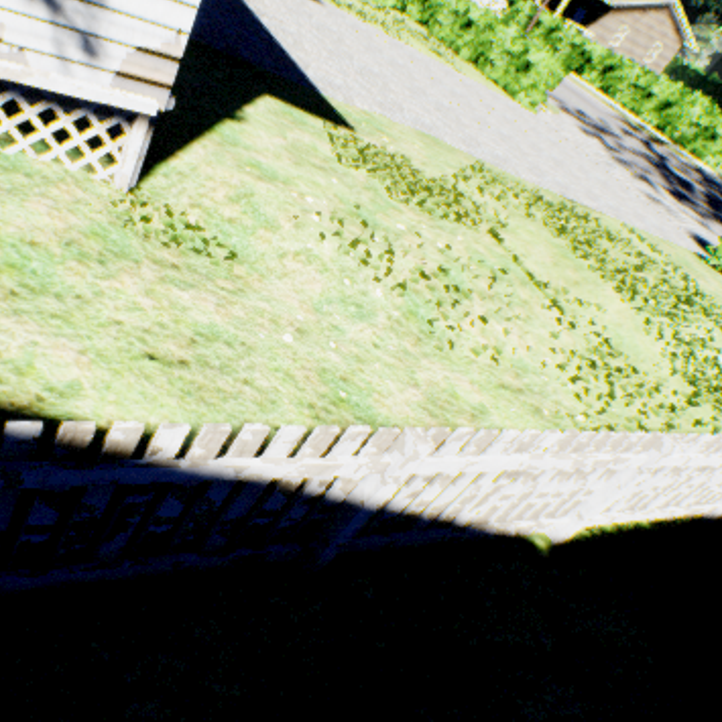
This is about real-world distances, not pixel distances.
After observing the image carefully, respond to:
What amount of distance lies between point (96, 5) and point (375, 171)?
4749 mm

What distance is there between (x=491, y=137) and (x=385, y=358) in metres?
12.3

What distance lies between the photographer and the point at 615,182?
23592mm

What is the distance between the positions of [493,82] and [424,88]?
12273 millimetres

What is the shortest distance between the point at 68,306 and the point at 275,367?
66.2 inches

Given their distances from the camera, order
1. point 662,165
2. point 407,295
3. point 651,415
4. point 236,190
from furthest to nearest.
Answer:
point 662,165 → point 651,415 → point 407,295 → point 236,190

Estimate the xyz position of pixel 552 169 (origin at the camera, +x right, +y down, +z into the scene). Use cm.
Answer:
(500, -519, 1812)

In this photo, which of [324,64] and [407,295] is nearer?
[407,295]

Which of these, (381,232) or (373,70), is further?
(373,70)

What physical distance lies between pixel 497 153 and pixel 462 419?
36.0 ft

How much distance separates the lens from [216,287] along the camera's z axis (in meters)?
5.66

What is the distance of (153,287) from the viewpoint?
202 inches

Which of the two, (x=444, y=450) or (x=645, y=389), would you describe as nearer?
(x=444, y=450)

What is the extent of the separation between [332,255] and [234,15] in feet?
25.7

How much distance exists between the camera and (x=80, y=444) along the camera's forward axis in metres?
2.35

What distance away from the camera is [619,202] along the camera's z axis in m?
20.2

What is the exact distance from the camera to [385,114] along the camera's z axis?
40.4ft

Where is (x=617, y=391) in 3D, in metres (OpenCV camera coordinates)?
(3.09, 0.34, 8.60)

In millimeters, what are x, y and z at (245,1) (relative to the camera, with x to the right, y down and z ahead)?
(-2517, -7760, 13368)

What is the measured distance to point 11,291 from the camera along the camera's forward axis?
4296 mm

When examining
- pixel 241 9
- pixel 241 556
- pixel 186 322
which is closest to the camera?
pixel 241 556

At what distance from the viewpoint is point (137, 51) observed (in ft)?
16.8

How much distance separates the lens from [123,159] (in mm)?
5846
